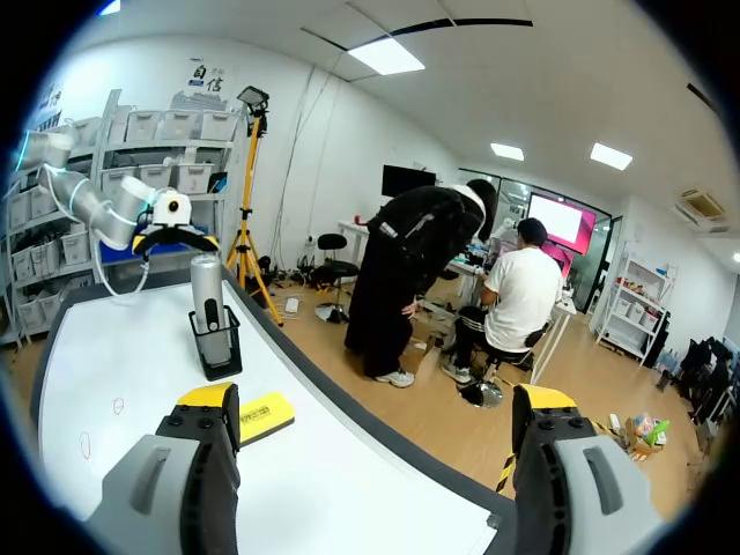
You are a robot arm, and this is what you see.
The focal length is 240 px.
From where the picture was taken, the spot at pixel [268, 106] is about 76.5 in away.
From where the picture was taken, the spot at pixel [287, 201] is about 101.9 in away.
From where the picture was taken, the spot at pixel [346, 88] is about 99.0 in away.
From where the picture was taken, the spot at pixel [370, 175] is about 134.4 in away.
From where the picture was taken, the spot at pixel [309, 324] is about 78.0 in away.
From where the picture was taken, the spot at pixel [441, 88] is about 91.9 in away.
